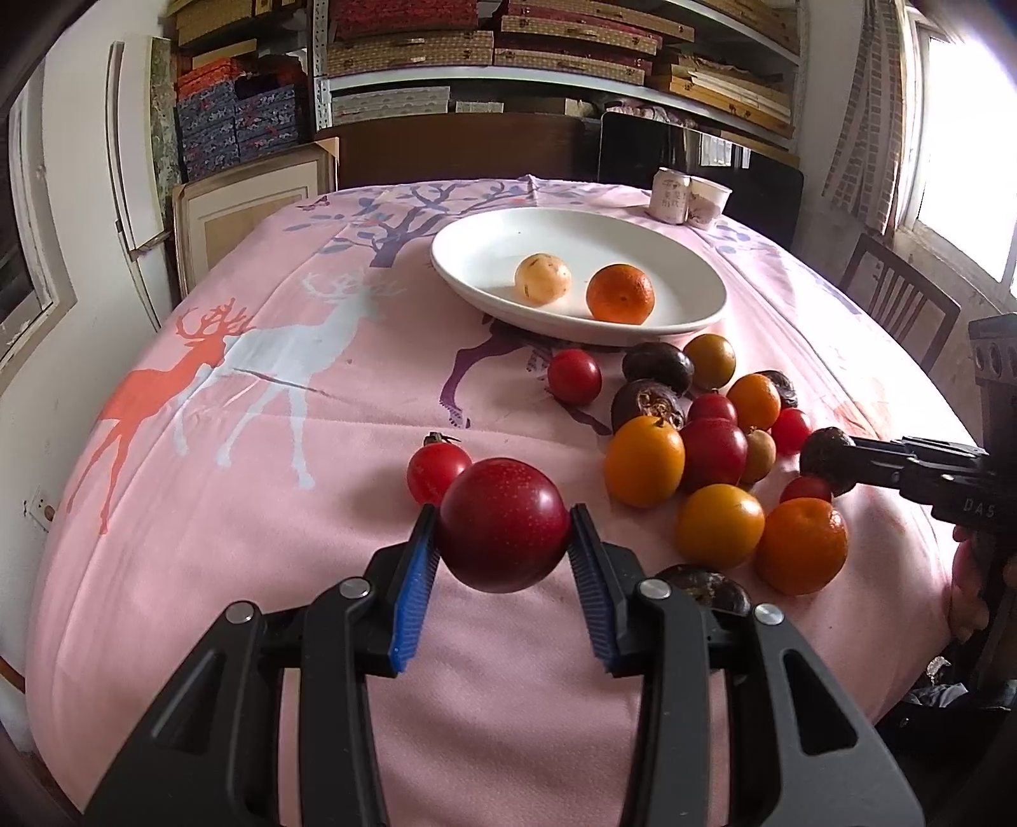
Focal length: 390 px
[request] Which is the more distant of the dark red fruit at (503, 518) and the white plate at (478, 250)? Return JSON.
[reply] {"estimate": "white plate"}
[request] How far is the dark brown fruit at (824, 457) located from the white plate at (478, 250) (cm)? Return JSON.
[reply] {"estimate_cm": 32.4}
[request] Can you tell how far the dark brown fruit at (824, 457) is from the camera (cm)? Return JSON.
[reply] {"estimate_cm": 15.9}
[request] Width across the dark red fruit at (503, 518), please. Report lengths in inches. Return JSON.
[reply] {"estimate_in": 1.4}
